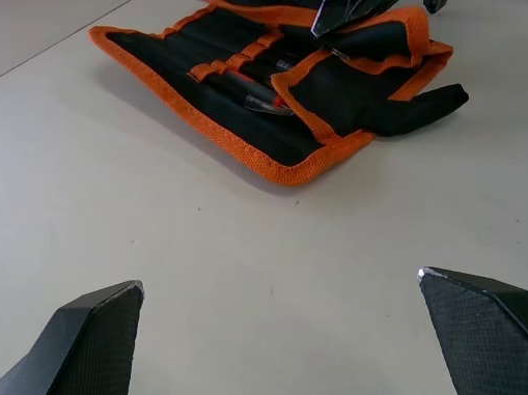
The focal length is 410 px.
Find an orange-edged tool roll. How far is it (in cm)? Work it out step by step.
Location: (292, 101)
Endpoints: (156, 92), (465, 92)
Apparent span = 465 − 156 = 309 px
Physical span ≈ 15.9 cm
Depth = focal length × physical span ÷ apparent span = 410 × 15.9 ÷ 309 = 21.1 cm
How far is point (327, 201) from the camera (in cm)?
18.3
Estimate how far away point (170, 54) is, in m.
0.24
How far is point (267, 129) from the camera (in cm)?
20.1
